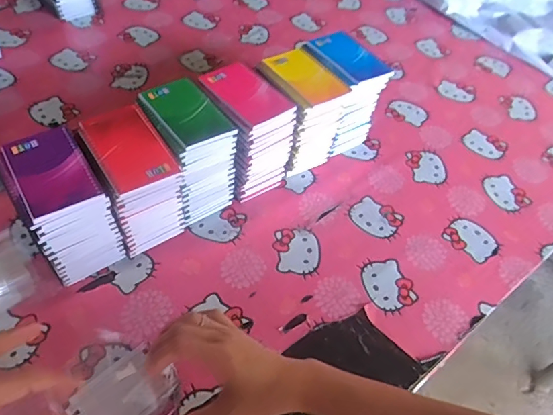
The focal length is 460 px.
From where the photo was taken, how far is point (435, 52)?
117.1cm

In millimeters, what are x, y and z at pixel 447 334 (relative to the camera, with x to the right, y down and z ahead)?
(236, 175, 655)

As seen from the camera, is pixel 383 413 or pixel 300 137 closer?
pixel 383 413

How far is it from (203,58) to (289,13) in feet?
1.047

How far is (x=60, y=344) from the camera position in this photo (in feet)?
1.871

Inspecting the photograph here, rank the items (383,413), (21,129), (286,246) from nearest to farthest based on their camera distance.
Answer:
(383,413) < (286,246) < (21,129)

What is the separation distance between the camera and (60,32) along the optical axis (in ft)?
3.346

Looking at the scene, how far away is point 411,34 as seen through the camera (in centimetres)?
119.4

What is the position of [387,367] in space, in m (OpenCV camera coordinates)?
(0.144, 0.208, 0.613)

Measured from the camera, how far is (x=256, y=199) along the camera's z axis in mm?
760

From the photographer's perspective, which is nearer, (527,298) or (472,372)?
(472,372)

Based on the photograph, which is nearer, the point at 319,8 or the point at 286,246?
the point at 286,246

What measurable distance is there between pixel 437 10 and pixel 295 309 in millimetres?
998

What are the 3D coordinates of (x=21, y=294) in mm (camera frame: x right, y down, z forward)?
(-345, 117, 610)

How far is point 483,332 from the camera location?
1.718m

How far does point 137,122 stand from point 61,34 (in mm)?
581

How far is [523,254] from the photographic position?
0.771m

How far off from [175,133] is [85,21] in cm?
63.0

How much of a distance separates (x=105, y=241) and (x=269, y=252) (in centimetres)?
23.7

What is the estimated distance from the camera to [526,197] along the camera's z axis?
85.8 centimetres

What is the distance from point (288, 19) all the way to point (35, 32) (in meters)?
0.598

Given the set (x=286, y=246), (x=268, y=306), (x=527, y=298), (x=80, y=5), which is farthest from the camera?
(x=527, y=298)

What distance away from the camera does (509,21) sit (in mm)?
1193
